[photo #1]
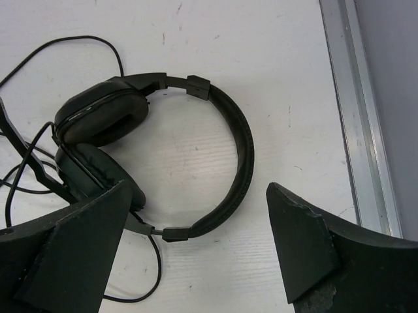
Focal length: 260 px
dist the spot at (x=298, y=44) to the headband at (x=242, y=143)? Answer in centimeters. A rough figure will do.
14 centimetres.
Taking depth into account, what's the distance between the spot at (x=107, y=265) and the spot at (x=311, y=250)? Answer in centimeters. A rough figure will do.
9 centimetres.
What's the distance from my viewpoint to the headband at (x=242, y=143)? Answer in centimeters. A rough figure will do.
26 centimetres.
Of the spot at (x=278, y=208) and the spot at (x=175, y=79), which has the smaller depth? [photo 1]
The spot at (x=278, y=208).
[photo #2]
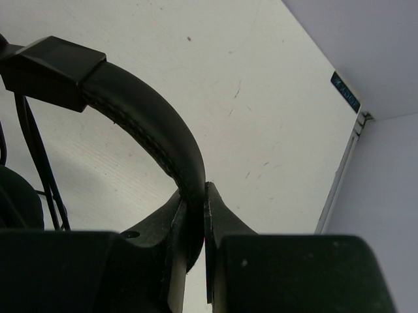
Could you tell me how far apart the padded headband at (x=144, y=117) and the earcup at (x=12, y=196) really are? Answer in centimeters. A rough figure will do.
13 centimetres.
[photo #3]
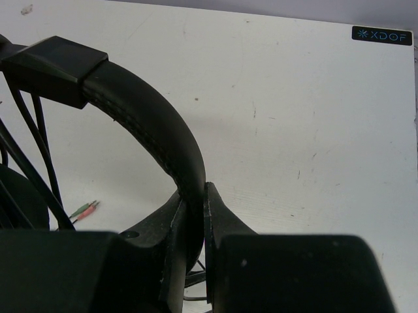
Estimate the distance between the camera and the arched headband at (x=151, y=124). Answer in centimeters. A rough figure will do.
9 centimetres.
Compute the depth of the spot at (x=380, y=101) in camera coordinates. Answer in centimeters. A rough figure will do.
45 centimetres.
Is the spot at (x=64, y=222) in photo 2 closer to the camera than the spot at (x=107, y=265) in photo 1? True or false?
False.
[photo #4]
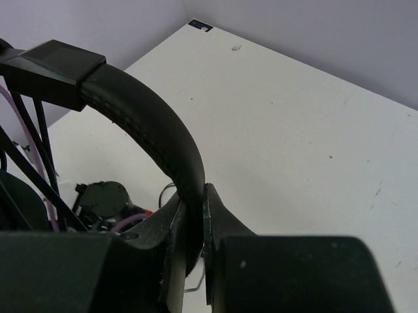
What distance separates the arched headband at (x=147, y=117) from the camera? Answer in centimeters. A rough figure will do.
9 centimetres.
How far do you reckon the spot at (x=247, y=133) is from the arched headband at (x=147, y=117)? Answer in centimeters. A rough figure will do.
56 centimetres.
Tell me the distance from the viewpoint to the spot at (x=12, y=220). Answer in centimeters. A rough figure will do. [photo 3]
16 centimetres.
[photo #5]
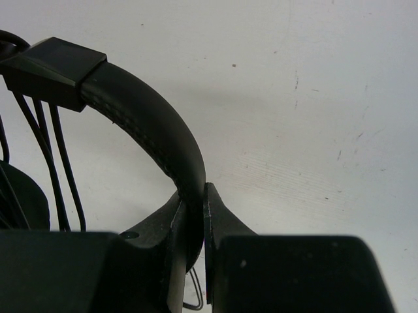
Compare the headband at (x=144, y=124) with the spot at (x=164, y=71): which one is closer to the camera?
The headband at (x=144, y=124).
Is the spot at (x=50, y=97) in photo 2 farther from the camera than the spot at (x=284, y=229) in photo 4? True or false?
False.
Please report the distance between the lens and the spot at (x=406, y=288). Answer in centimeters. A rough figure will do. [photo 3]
37 centimetres.
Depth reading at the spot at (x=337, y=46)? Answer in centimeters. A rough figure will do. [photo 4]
62 centimetres.
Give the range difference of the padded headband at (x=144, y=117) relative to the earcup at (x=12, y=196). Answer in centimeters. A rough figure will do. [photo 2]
-7 centimetres.
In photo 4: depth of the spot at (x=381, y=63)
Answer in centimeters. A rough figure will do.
57 centimetres.
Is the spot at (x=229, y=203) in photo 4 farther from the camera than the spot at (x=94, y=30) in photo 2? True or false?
True.
